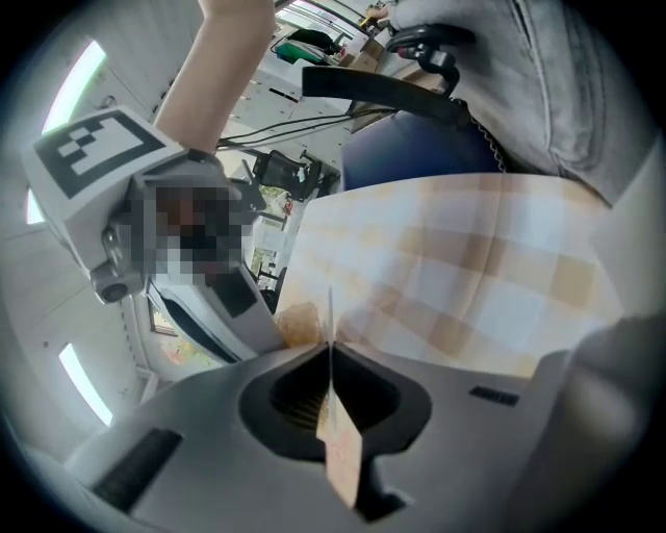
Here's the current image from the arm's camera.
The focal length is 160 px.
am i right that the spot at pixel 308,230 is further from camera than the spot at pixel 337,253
yes
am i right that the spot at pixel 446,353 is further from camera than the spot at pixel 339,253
no
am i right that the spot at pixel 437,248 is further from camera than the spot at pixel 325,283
no
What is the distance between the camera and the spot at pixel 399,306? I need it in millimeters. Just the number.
148
